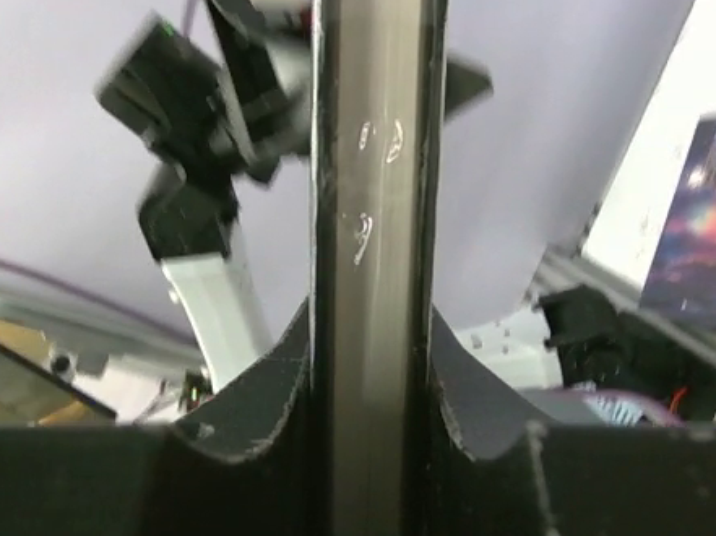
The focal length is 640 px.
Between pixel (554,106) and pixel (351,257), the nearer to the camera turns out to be pixel (351,257).
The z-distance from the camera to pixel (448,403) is 87mm.
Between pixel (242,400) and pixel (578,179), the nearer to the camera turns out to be pixel (242,400).
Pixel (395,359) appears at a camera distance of 93mm.
